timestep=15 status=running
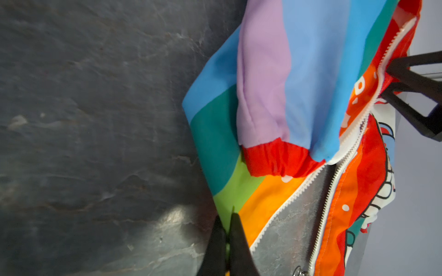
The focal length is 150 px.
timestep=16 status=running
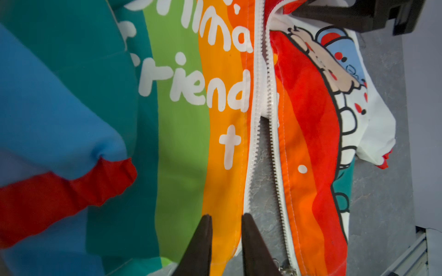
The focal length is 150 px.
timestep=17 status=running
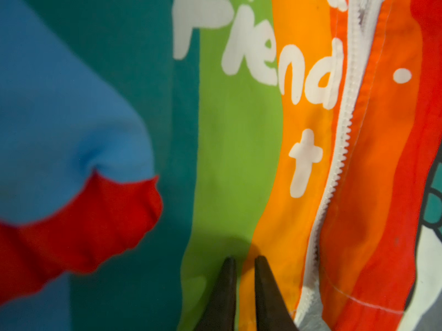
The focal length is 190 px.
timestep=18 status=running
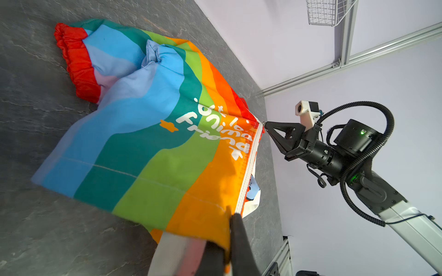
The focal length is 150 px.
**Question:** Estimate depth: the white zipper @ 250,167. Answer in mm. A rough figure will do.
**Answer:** It's 129 mm away.

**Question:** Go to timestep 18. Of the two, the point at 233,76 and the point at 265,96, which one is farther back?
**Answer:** The point at 265,96 is deeper.

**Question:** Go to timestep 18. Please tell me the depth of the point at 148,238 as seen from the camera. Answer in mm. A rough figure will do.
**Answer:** 207 mm.

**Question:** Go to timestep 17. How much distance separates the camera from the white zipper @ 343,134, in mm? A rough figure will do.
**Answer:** Estimated at 98 mm.

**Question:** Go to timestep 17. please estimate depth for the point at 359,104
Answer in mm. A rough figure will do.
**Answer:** Roughly 99 mm from the viewpoint.

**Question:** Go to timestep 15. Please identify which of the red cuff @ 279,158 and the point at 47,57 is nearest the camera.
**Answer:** The point at 47,57 sits closer.

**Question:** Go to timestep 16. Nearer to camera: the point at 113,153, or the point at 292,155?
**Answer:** the point at 113,153

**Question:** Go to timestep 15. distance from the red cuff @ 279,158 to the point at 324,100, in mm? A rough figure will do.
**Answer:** 45 mm or so.

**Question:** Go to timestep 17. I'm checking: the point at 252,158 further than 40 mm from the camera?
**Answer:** Yes.

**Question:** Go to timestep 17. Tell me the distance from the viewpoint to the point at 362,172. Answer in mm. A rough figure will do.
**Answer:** The camera is 96 mm from the point at 362,172.

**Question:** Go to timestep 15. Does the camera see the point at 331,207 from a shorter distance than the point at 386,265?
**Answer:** Yes.

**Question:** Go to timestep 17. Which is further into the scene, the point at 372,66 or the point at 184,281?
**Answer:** The point at 372,66 is deeper.

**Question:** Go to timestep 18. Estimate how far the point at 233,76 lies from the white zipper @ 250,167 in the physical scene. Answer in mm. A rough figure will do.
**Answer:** I'd say 486 mm.

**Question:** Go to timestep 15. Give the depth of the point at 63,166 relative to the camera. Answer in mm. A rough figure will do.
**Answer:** 69 mm or so.

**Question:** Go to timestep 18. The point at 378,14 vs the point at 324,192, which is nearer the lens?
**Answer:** The point at 378,14 is the nearer one.

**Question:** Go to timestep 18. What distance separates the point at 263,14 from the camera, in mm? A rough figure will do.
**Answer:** That's 518 mm.

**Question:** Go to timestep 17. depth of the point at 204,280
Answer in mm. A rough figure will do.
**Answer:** Maybe 81 mm.

